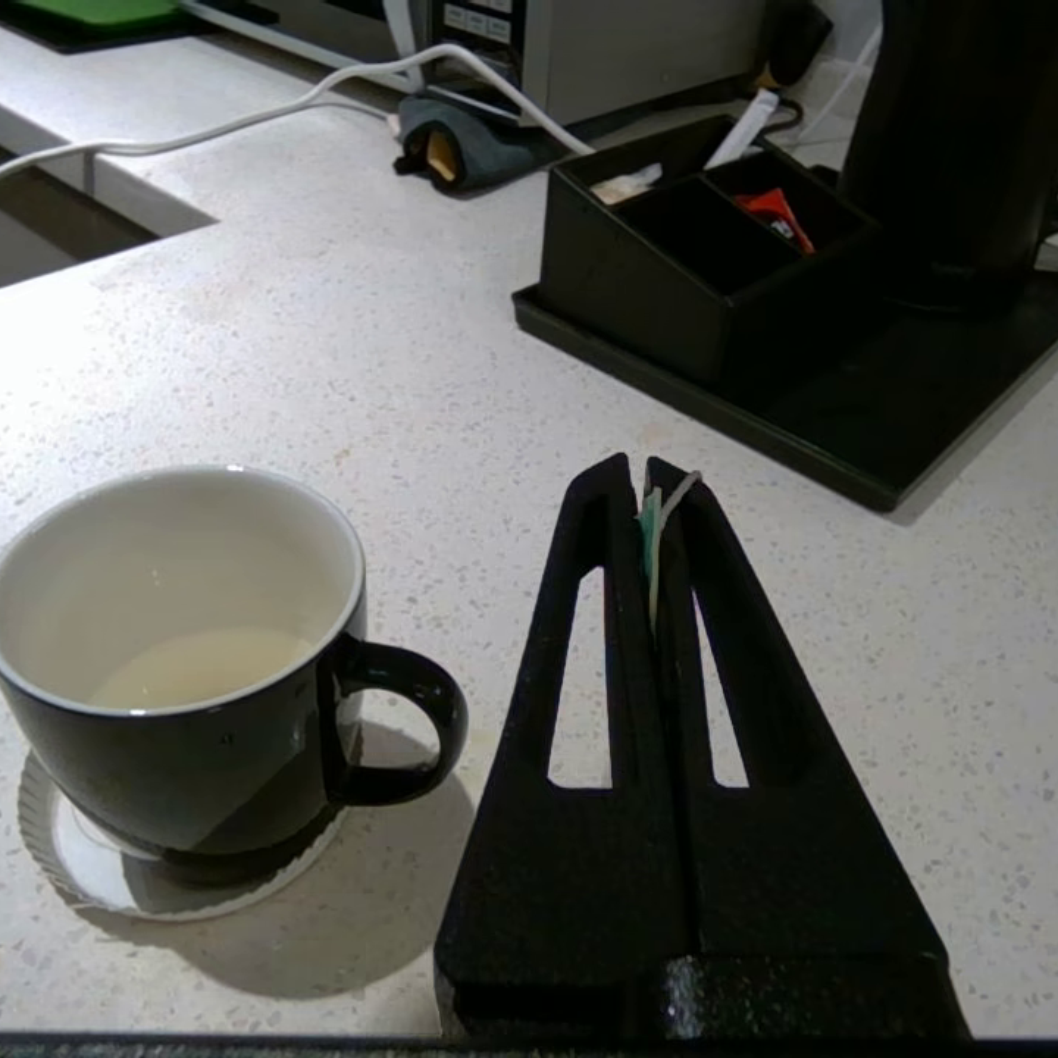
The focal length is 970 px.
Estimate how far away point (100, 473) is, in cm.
40.5
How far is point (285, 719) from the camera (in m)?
0.227
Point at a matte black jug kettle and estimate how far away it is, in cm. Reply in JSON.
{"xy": [982, 90], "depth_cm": 50.7}
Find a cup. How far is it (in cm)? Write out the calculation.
Position in the image: (184, 659)
Opposite edges: (92, 489), (320, 832)
Size in pixels = sqrt((320 - 92)^2 + (832 - 489)^2) = 412 px
Physical size: about 11.1 cm
Distance = focal length * physical size / size in pixels = 970 * 11.1 / 412 = 26.1 cm
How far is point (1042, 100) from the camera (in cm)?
50.4
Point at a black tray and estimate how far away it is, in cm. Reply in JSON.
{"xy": [864, 416], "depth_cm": 48.6}
